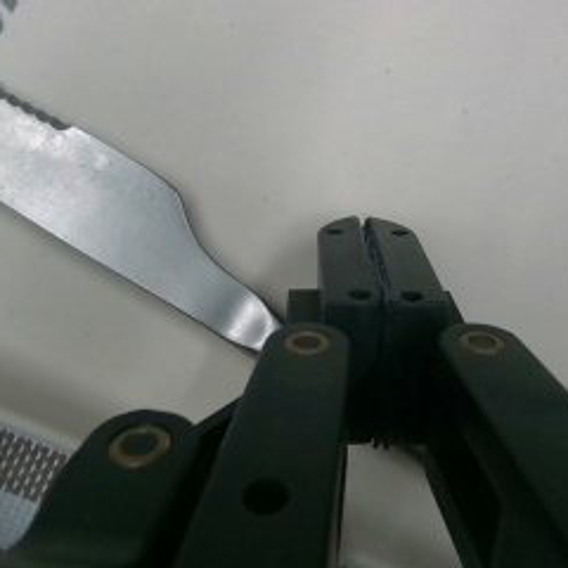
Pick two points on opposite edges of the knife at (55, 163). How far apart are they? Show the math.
Physical size ≈ 2.1 cm
Endpoints: (23, 217), (77, 128)
Apparent size = √((77 - 23)² + (217 - 128)²) = 104 px
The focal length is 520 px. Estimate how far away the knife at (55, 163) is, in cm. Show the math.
Distance = focal length · physical size / apparent size = 520 · 2.1 / 104 = 10.5 cm
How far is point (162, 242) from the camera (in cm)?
10.7
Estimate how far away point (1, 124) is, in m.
0.103
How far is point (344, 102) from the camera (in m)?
0.111
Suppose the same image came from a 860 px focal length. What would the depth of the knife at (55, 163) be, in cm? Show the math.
Distance = focal length · physical size / apparent size = 860 · 2.1 / 104 = 17.4 cm
